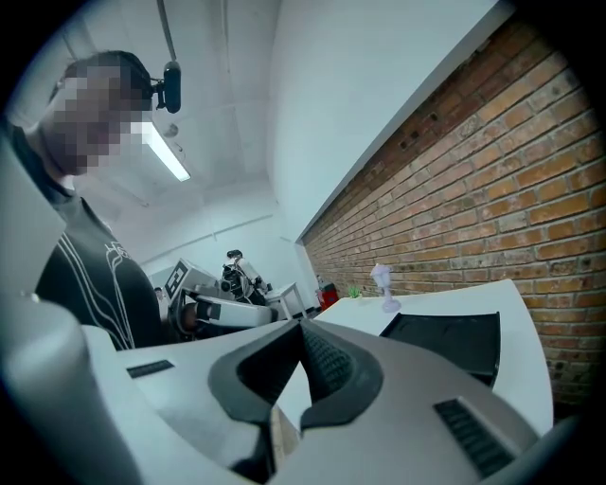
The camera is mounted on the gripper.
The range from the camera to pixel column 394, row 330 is 1 foot.
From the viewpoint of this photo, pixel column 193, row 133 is 4 feet away.
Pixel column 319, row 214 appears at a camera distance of 5 feet.
